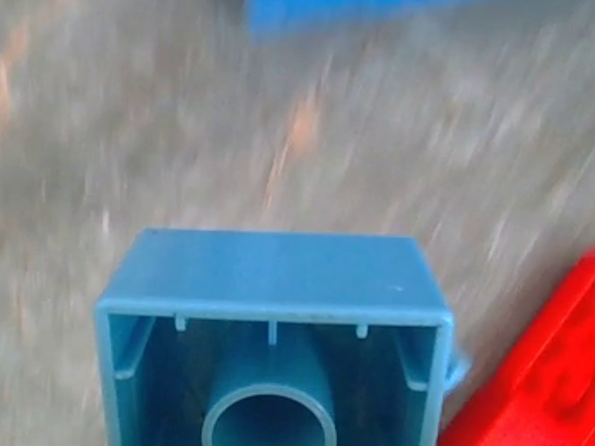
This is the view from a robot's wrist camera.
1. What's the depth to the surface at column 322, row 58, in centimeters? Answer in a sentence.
The z-distance from the camera to the surface at column 322, row 58 is 26.1 centimeters.
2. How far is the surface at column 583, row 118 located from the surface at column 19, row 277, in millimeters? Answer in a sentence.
A string stretched from the surface at column 583, row 118 to the surface at column 19, row 277 would measure 223 millimeters.
